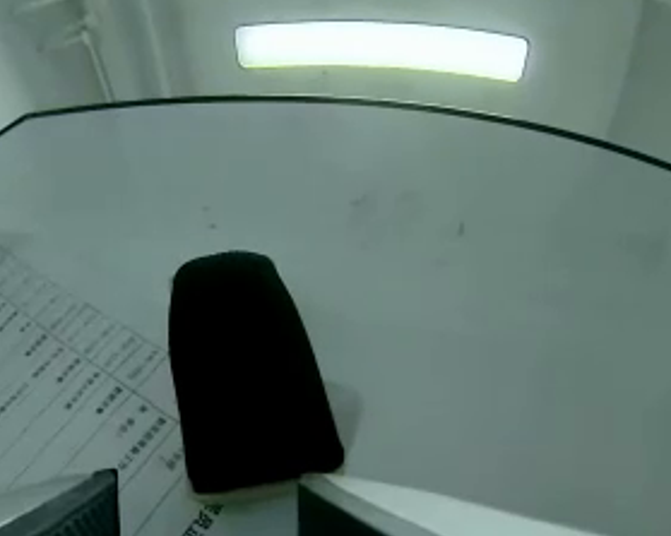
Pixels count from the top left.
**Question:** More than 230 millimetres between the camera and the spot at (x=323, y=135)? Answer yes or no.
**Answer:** Yes

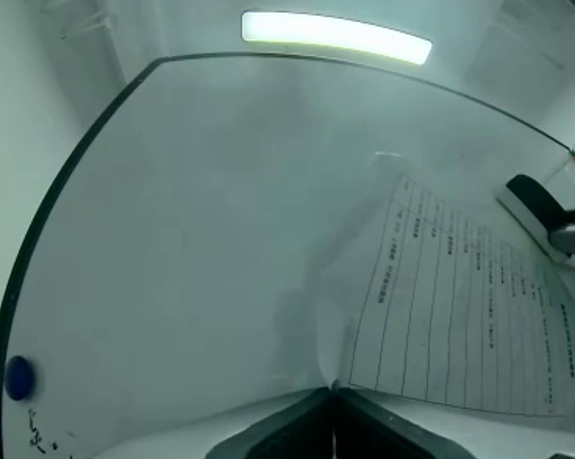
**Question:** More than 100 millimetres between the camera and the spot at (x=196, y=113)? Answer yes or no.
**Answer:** Yes

